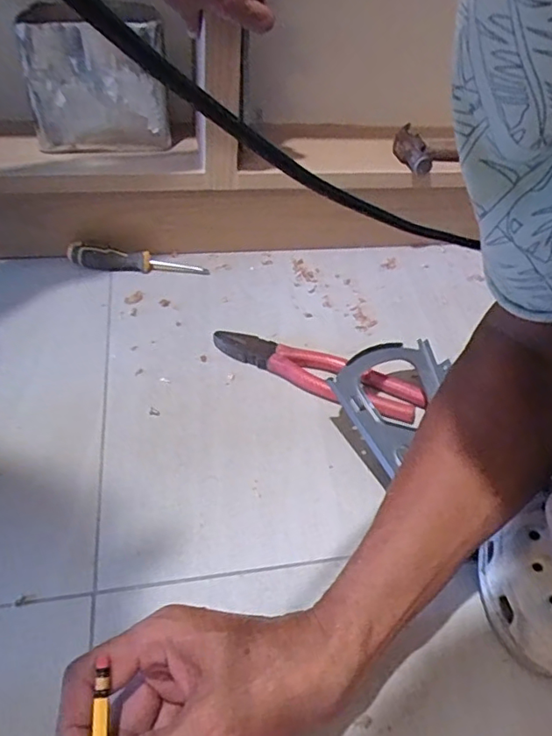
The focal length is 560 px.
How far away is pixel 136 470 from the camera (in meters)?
0.479

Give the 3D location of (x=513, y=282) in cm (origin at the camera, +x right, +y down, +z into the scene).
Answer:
(12.0, -4.3, 28.5)

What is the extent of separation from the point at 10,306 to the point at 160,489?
310mm

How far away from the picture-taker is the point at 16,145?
2.200 feet

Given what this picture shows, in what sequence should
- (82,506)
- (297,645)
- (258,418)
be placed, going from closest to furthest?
(297,645) → (82,506) → (258,418)

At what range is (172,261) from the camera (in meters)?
0.717

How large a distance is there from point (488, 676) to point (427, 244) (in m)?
0.585

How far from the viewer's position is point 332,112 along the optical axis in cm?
80.3

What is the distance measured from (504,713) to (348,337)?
0.380 metres

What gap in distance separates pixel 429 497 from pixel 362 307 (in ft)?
1.243

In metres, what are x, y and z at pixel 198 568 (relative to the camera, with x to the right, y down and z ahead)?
(-0.057, 0.148, 0.416)

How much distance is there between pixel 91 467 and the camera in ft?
1.568

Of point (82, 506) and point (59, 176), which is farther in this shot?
point (59, 176)

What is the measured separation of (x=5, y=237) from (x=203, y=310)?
0.869ft

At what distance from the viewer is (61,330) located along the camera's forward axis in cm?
60.9

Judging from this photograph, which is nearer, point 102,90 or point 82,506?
point 82,506

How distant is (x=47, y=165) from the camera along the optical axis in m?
0.631

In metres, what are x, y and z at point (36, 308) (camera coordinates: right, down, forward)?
(-0.270, -0.067, 0.633)

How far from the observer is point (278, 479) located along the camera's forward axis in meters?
0.481

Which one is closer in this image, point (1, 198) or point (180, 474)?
point (180, 474)

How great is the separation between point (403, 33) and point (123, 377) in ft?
2.076

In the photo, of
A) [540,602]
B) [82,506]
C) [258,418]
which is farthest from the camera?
[258,418]

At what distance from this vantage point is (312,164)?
2.290 ft
